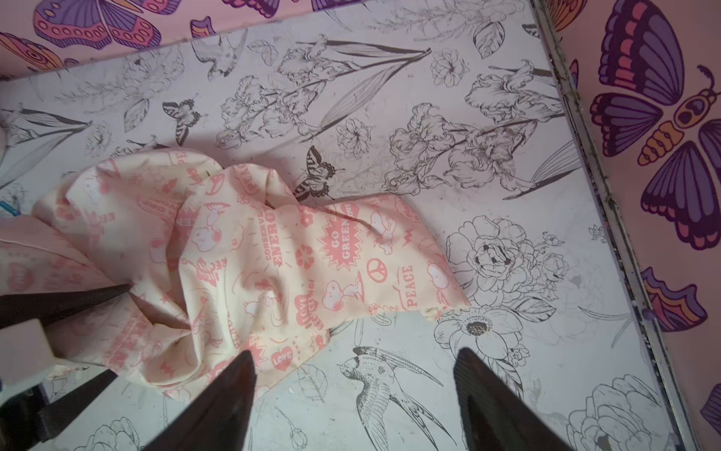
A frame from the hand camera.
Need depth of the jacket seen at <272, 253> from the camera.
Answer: 29.1 cm
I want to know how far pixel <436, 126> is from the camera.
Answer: 37.2 cm
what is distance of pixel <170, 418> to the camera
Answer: 32.5 cm
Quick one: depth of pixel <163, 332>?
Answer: 24.5 cm
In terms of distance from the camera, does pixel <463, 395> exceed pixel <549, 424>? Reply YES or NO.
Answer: NO
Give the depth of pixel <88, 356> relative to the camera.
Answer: 21.5 cm
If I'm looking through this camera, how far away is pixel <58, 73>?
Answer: 50.5 cm
